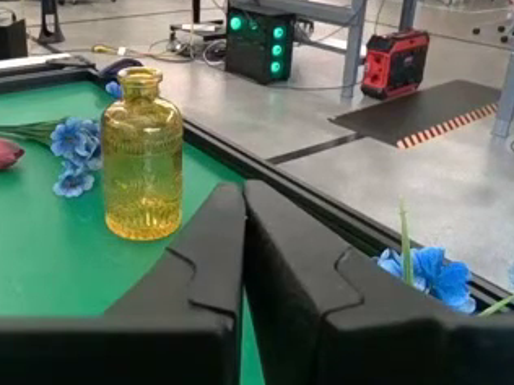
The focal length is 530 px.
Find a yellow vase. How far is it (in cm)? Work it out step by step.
Pixel: (140, 117)
Endpoints: (143, 67), (143, 239)
Apparent size = 239 - 67 = 172 px
Real size ≈ 13.5 cm
Distance from the camera = focal length * real size / apparent size = 530 * 13.5 / 172 = 41.6 cm
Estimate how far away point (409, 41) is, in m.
3.551
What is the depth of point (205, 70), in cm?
423.7
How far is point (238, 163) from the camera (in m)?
0.530
